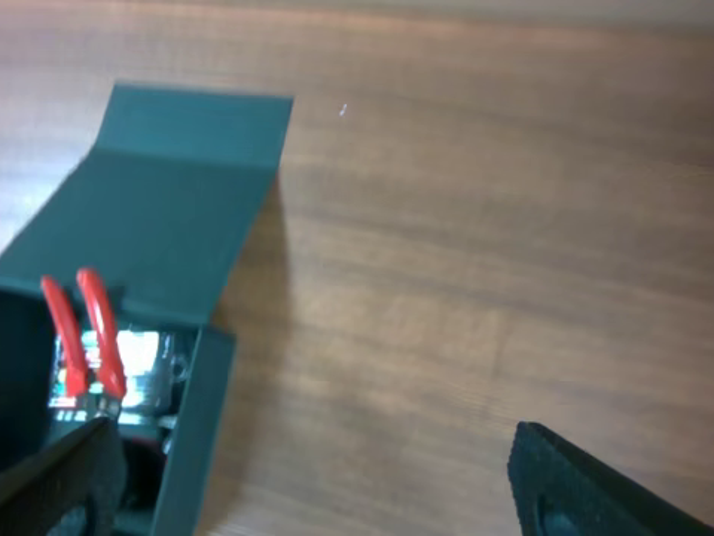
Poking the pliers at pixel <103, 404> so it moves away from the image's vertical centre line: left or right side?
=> right
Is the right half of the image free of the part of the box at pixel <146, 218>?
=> yes
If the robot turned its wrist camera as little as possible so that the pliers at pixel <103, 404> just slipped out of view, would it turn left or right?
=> right
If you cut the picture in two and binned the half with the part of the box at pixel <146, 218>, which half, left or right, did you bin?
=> left
